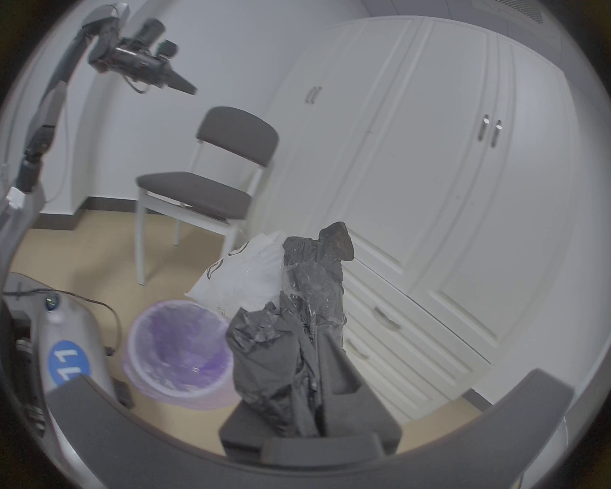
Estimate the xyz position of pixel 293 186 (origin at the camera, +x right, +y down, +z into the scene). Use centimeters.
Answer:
(-5.6, -28.1, 76.2)

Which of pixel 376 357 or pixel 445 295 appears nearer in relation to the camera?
pixel 445 295

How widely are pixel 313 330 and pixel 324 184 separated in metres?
0.65

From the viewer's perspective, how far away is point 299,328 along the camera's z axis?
0.08 meters

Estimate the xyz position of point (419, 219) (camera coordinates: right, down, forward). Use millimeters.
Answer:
(348, -77, 440)

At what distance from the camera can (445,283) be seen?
15.30 inches

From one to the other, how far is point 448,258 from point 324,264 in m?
0.49

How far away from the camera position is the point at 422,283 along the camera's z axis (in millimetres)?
431

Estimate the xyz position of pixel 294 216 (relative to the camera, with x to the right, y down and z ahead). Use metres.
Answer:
(-0.053, -0.135, 0.759)

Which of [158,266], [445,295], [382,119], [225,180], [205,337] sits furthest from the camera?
[225,180]

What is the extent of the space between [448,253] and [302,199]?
597 mm

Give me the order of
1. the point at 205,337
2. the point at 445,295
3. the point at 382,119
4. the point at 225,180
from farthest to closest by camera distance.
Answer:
the point at 225,180 → the point at 382,119 → the point at 445,295 → the point at 205,337

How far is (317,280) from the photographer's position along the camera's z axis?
9.6 cm

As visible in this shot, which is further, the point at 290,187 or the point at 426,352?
the point at 290,187

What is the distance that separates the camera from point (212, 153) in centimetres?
101.9

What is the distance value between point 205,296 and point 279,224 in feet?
2.36

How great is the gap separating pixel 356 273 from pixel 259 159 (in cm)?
66.8

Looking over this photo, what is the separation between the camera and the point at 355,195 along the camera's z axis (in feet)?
1.88

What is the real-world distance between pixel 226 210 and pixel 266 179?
51.9 centimetres

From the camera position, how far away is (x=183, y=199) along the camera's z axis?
402mm

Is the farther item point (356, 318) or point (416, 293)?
point (356, 318)

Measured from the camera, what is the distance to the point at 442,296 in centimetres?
39.1

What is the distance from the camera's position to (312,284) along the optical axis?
0.09m
